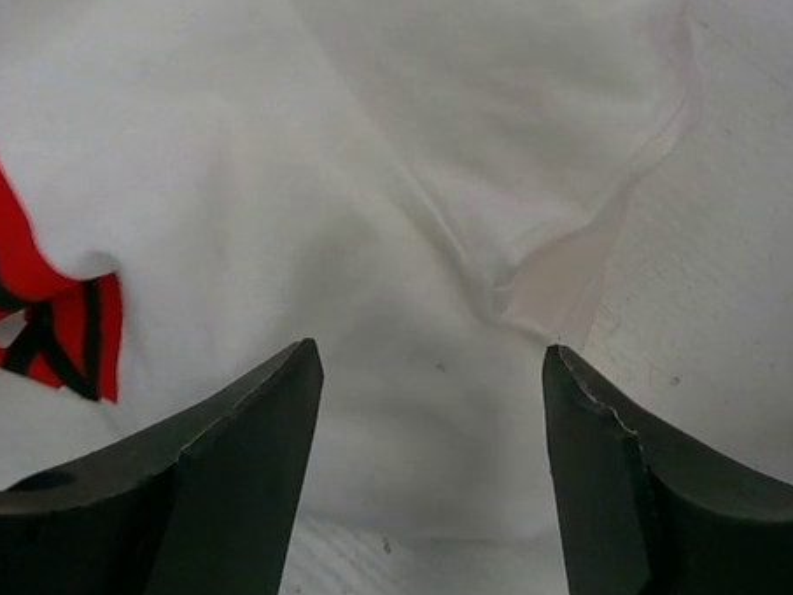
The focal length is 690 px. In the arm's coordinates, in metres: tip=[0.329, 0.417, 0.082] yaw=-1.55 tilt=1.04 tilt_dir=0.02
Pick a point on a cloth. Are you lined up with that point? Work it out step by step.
Cloth: pixel (235, 107)
Spot straight below the gripper: (437, 368)
Error right in the image ≈ -0.051 m
Error up in the image ≈ 0.064 m
Image right, in the arm's axes = (cos(yaw), sin(yaw)) = (cos(-1.55), sin(-1.55)) = (0.021, -1.000)
Image up, in the arm's axes = (-sin(yaw), cos(yaw)) = (1.000, 0.021)
Move = error right × image right + error up × image up = -0.051 × (0.021, -1.000) + 0.064 × (1.000, 0.021) = (0.063, 0.052) m
New position = tip + move = (0.329, 0.417) + (0.063, 0.052) = (0.392, 0.469) m
Distance to move = √(0.063² + 0.052²) = 0.082 m
Lined up (within 0.02 m)? 0.082 ≥ 0.02, so no
